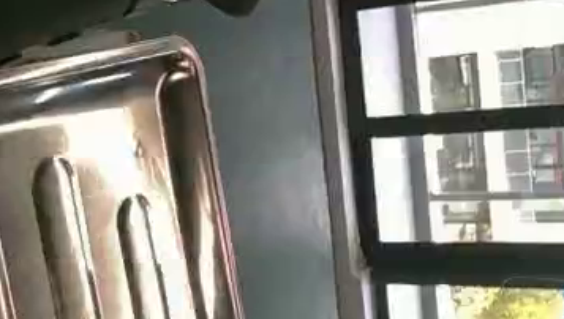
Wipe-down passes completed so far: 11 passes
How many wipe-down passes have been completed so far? 11 passes
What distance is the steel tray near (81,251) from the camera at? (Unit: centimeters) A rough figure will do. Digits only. 29
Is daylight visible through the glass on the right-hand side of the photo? Yes, daylight is visible through the glass on the right.
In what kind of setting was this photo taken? It was taken indoors, beside a plain wall and a dark-framed window.
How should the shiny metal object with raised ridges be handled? It should be gripped firmly by its rim, as its smooth surface may be slippery.
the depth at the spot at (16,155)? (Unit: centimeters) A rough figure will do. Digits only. 26
